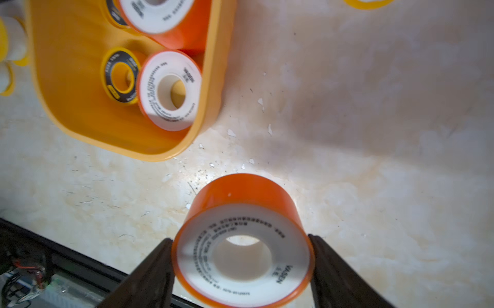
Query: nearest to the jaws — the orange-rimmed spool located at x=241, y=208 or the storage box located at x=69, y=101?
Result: The orange-rimmed spool.
